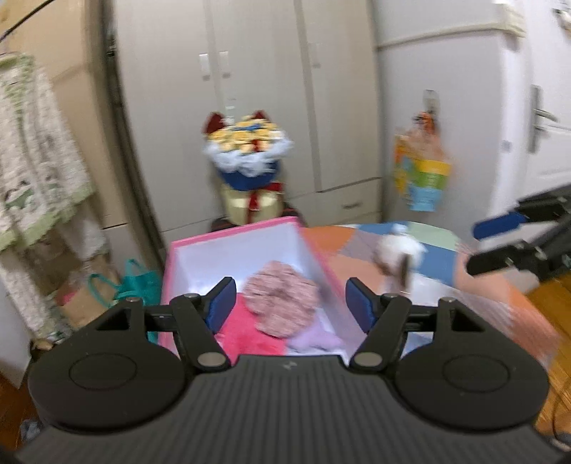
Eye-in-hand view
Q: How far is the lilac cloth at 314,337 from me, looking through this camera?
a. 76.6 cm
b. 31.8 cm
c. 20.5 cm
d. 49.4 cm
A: b.
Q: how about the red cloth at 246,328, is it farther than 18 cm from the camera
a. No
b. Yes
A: b.
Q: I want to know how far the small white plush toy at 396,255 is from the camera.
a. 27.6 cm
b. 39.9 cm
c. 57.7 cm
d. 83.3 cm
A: b.
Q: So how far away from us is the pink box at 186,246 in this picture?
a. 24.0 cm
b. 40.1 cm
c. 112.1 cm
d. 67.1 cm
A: b.
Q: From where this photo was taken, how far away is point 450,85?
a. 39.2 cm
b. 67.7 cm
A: b.
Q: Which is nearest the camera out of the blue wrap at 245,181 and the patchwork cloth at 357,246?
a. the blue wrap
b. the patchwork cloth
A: b.
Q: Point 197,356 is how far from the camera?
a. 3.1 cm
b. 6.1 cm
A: b.
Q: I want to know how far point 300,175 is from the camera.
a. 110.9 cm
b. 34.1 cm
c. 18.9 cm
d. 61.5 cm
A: a.
